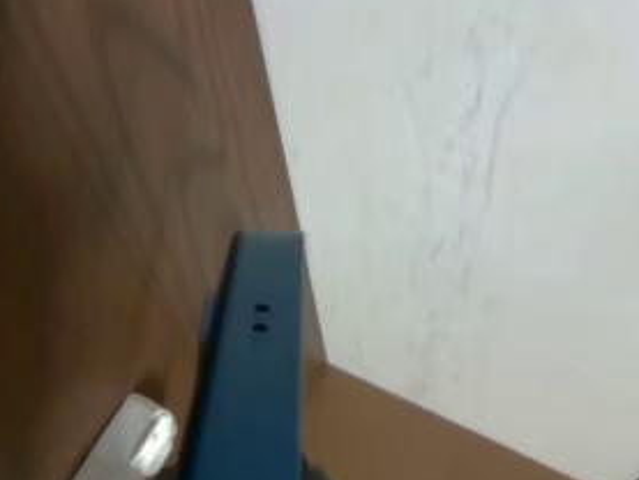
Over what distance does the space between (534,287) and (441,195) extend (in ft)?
0.356

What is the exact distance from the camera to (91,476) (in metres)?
0.475

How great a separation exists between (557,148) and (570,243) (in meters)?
0.092

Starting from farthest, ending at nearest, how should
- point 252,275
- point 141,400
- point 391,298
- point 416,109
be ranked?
1. point 391,298
2. point 141,400
3. point 416,109
4. point 252,275

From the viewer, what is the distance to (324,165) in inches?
22.47

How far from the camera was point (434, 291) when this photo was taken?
0.655m

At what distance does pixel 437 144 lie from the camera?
48.1cm

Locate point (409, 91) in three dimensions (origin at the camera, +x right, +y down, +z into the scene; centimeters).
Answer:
(5.2, -8.8, 45.2)

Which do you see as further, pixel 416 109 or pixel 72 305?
pixel 416 109

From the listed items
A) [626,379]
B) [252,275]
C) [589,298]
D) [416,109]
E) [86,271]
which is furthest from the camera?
[626,379]

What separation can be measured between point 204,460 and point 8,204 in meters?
0.278

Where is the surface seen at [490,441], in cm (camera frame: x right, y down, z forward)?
(19.6, 23.5, 89.4)

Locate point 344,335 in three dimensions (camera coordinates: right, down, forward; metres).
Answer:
(0.027, 0.109, 0.864)

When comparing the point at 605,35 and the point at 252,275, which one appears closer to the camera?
the point at 252,275

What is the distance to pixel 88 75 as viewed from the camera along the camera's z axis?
338 millimetres

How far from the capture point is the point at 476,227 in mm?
539

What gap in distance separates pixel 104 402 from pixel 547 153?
313 millimetres

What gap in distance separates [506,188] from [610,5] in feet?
0.536

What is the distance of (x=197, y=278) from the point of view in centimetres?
52.9

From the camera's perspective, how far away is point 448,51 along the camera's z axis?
0.410 metres

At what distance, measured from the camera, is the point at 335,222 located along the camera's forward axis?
2.111 ft

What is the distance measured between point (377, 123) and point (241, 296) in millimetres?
406

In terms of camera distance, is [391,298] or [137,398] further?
[391,298]
